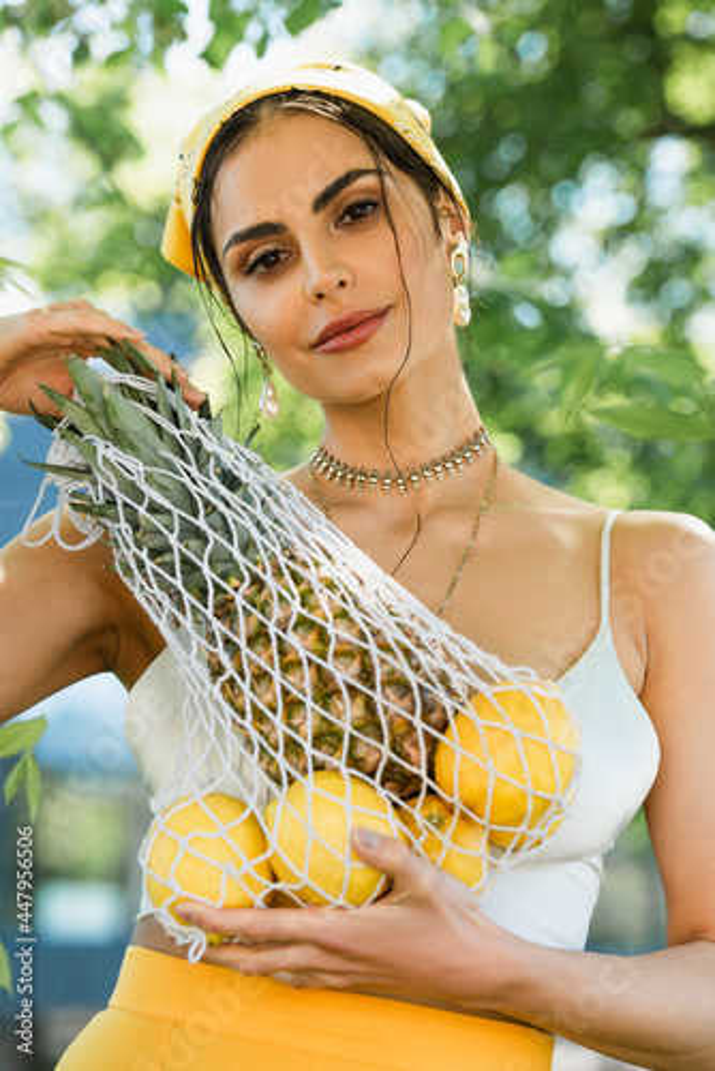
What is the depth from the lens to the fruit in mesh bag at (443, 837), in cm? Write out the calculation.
Edges: (398, 809), (488, 870)
True size parallel to the image plane: about 14.1 cm
Apparent size = sqrt((488 - 398)^2 + (870 - 809)^2) = 109 px
Focal length: about 1130 px
Depth = focal length * true size / apparent size = 1130 * 14.1 / 109 = 146.2 cm
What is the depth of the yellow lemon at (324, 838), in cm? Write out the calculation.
Edges: (266, 838), (405, 838)
True size parallel to the image plane: about 16.9 cm
Apparent size = 405 - 266 = 139 px
Depth = focal length * true size / apparent size = 1130 * 16.9 / 139 = 137.4 cm
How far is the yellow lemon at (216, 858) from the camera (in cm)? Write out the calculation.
Edges: (183, 798), (183, 924)
True size parallel to the image plane: about 15.6 cm
Apparent size = 924 - 798 = 126 px
Depth = focal length * true size / apparent size = 1130 * 15.6 / 126 = 139.9 cm
